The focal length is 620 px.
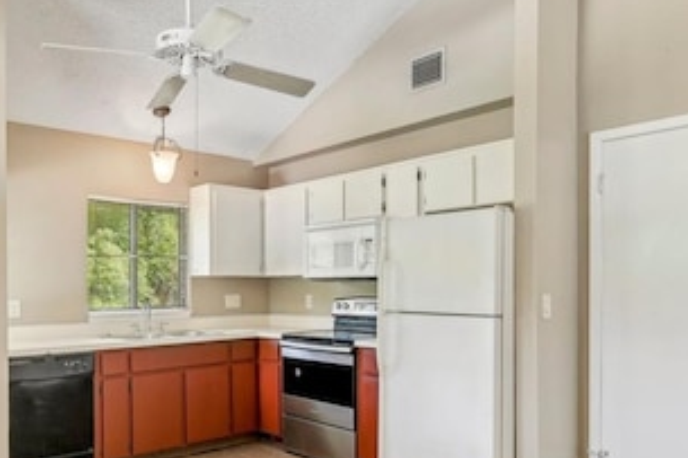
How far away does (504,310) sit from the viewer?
330cm

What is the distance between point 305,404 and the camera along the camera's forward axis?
4493 millimetres

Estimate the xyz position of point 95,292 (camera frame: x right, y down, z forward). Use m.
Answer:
(-2.05, 0.52, 4.91)

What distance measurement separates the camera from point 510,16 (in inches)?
166

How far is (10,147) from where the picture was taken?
4.39m

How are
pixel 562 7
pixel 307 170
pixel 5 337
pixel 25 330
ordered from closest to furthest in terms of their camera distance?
pixel 5 337 → pixel 562 7 → pixel 25 330 → pixel 307 170

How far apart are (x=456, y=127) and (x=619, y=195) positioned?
4.83ft

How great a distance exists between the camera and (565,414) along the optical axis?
11.3 feet

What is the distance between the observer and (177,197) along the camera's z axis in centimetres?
547

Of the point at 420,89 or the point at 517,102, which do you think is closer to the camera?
the point at 517,102

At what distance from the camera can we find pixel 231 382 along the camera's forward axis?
481 centimetres

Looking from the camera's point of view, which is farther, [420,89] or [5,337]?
[420,89]

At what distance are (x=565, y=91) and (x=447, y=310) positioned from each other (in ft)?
4.33

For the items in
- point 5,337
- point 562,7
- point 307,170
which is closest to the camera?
point 5,337

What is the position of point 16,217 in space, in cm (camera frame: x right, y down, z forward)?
(-243, -8, 440)

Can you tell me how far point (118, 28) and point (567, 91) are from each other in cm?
275

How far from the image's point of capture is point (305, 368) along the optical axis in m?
4.56

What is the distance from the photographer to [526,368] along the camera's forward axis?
328cm

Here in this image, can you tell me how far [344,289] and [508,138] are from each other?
6.07 feet

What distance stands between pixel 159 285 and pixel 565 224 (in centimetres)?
339

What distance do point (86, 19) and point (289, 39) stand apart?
4.74 feet

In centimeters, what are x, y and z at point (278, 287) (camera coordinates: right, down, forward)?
(-65, 57, 591)

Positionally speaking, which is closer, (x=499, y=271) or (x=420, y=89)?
(x=499, y=271)
